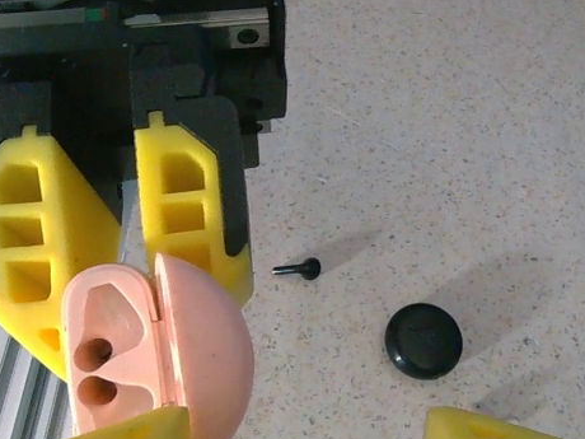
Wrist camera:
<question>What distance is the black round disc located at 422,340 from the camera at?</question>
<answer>305 millimetres.</answer>
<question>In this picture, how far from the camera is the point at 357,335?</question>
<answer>327 millimetres.</answer>
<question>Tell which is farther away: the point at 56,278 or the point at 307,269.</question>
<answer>The point at 307,269.</answer>
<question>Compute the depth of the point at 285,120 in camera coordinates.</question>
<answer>418 millimetres.</answer>
